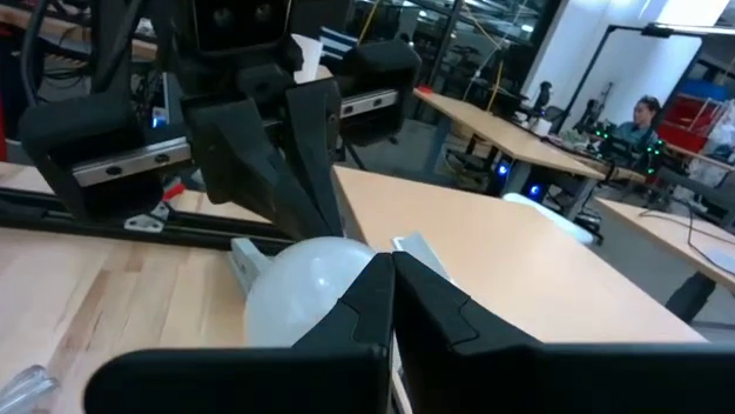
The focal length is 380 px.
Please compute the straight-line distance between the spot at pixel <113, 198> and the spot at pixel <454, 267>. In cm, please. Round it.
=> 66 cm
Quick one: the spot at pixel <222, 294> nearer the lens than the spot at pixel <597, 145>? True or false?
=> true
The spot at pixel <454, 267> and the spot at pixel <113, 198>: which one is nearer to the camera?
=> the spot at pixel <113, 198>
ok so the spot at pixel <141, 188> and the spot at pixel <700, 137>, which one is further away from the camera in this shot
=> the spot at pixel <700, 137>
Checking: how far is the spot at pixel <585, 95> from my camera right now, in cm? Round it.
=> 383 cm
